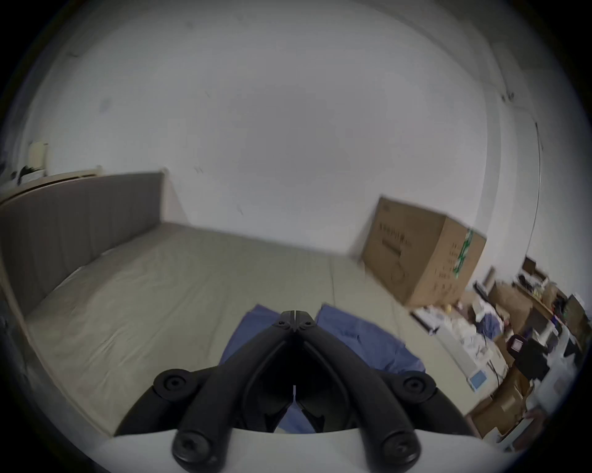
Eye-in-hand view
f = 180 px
Find which of pixel (224, 268) and pixel (415, 137) lies farther from the camera.
Pixel (415, 137).

Find which of pixel (318, 232) and pixel (248, 143) lies farther from the camera.
Pixel (318, 232).

From the camera, how far is pixel (169, 219)? Measure in mm.
1058 mm.

Compute the norm of the vector from pixel (171, 220) to pixel (224, 268). Measure in mm.
737 mm.

Please report the distance between the lens and pixel (233, 161). Measure in mm.
990 mm.

From the camera, how far is pixel (171, 220)? Measure in mm.
1062 mm.

